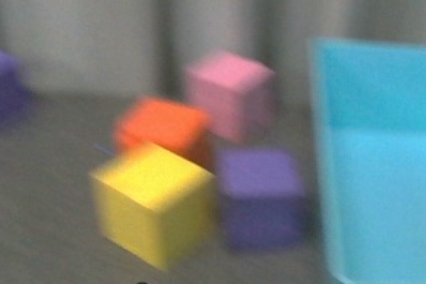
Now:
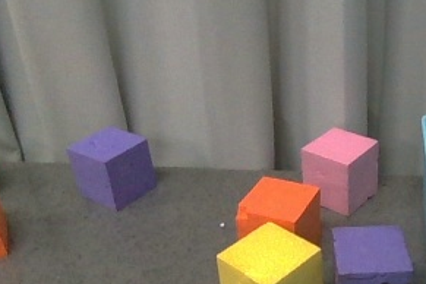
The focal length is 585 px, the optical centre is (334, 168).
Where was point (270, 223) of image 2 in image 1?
[156, 146]
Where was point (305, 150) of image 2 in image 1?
[194, 74]
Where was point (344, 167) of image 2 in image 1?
[236, 93]
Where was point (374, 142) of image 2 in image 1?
[267, 69]
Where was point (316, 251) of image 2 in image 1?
[205, 174]
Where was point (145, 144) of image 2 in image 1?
[17, 64]
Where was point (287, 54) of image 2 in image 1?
out of view
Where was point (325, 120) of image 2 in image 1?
[216, 45]
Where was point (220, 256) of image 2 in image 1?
[102, 180]
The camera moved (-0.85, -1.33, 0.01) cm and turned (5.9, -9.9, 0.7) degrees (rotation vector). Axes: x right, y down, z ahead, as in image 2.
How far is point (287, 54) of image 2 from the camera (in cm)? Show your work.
In image 1: out of view, so can't triangulate
Depth: about 66.8 cm
